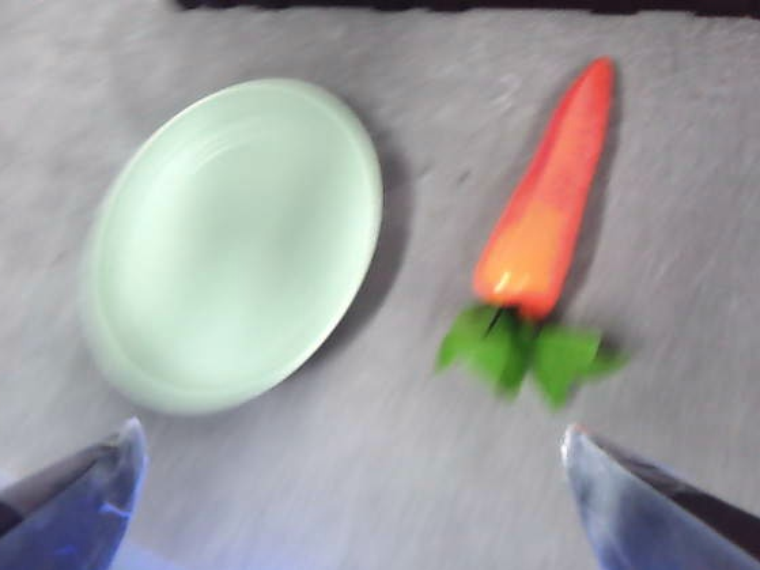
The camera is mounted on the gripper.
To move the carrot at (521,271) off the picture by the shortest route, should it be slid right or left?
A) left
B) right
B
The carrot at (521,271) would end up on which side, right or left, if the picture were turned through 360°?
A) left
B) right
B
